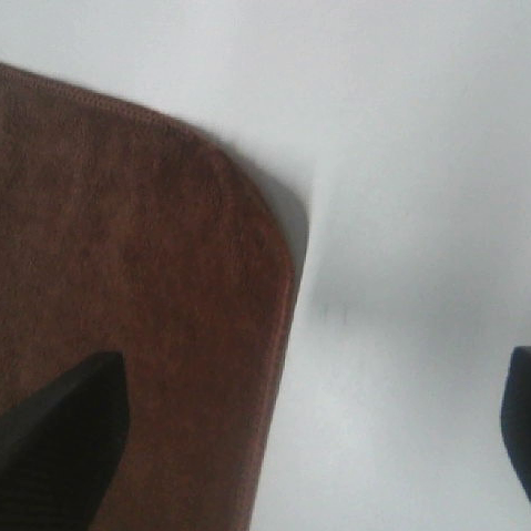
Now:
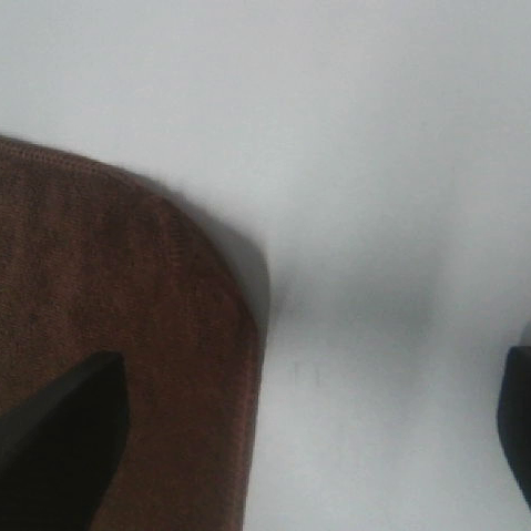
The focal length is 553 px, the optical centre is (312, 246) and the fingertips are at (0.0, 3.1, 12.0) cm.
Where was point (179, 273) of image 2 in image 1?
[226, 218]
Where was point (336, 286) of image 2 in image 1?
[369, 236]
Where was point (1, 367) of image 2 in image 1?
[51, 299]
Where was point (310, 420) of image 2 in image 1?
[335, 355]
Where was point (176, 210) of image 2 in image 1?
[228, 160]
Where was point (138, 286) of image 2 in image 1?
[186, 229]
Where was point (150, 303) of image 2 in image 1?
[197, 245]
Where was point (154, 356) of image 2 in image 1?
[197, 293]
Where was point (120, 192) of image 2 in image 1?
[177, 141]
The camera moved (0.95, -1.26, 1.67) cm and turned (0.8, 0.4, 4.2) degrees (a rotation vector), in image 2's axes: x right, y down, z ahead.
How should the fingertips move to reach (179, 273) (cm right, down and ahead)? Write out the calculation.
Match in image 1: (226, 218)
Lens distortion: small
Without the rotation = (226, 218) rotated by (-0.8, -0.4, -4.2) degrees = (221, 232)
Shift in x = 221 − 179 = 42 px
Pixels from centre = 221 − 312 = -91 px
Depth = (focal length × move right − pixels from centre × move ahead) / shift = (553 × 0.95 − (-91) × 1.67) / 42 = (525.35 − (-151.97)) / 42 = 677.32 / 42 = 16.1 cm
Right of the camera = (x − centre x) × depth / focal length = (179 − 312) × 16.1 / 553 = -3.9 cm
Down from the camera = (y − centre y) × depth / focal length = (273 − 246) × 16.1 / 553 = 0.8 cm
From the fingertips = (right, down, depth) − fingertips = (-3.9, 0.8, 16.1) − (0.0, 3.1, 12.0) = (-3.9, -2.3, 4.1) cm
Between the fingers? no
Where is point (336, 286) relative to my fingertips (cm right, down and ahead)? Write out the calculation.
Match in image 1: (369, 236)
Lens distortion: small
Without the rotation = (369, 236) rotated by (-0.8, -0.4, -4.2) degrees = (364, 240)
Shift in y = 240 − 286 = -46 px
Pixels from centre = 240 − 246 = -6 px
Depth = (focal length × move down − pixels from centre × move ahead) / shift = (553 × (-1.26) − (-6) × 1.67) / (-46) = (-696.78 − (-10.02)) / (-46) = -686.76 / (-46) = 14.9 cm
Right of the camera = (x − centre x) × depth / focal length = (336 − 312) × 14.9 / 553 = 0.6 cm
Down from the camera = (y − centre y) × depth / focal length = (286 − 246) × 14.9 / 553 = 1.1 cm
From the fingertips = (right, down, depth) − fingertips = (0.6, 1.1, 14.9) − (0.0, 3.1, 12.0) = (0.6, -2.0, 2.9) cm
Between the fingers? no
